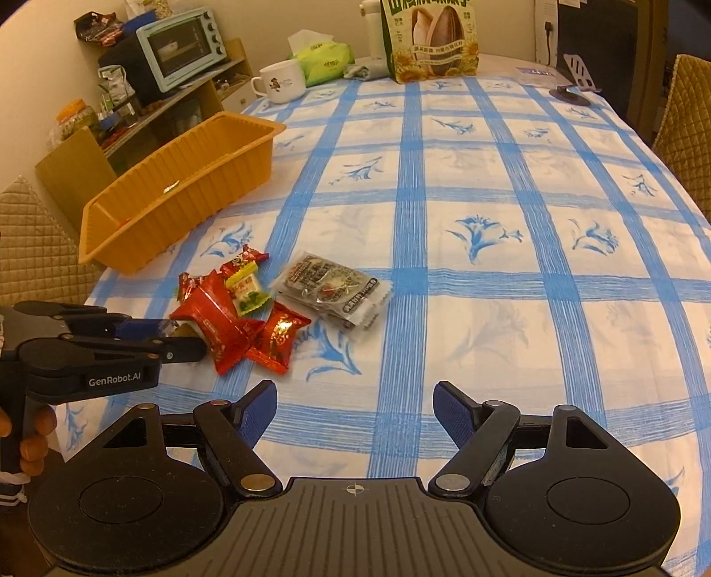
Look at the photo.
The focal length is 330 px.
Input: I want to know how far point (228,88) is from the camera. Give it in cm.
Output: Its depth is about 107.7 centimetres.
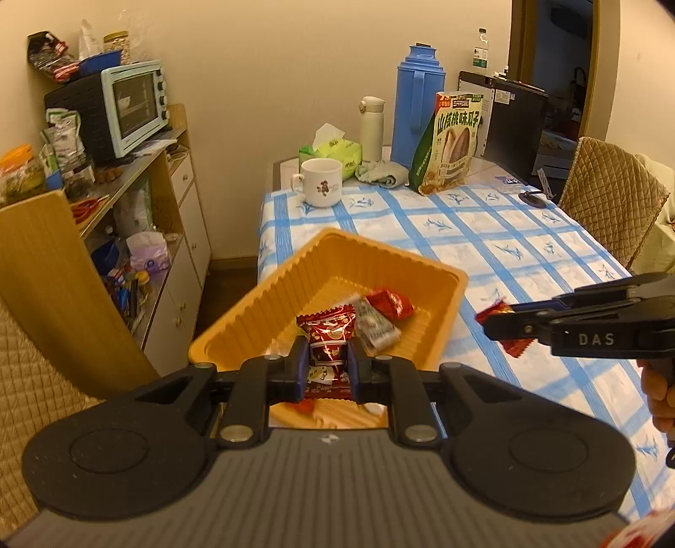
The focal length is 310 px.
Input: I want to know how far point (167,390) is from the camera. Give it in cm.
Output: Its depth is about 7.5 centimetres.
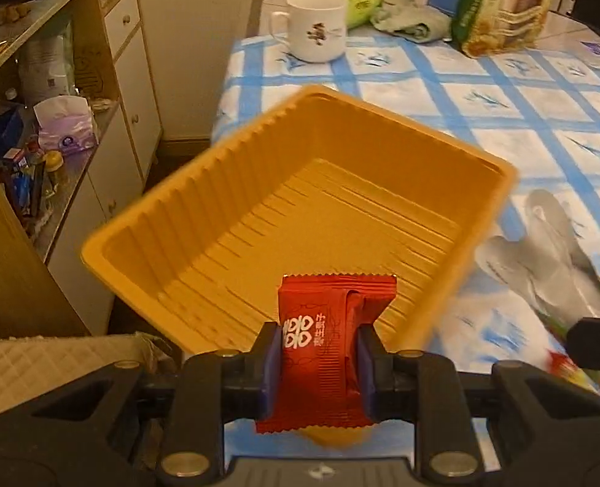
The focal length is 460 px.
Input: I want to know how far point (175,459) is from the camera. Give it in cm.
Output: Its depth is about 6.3 centimetres.
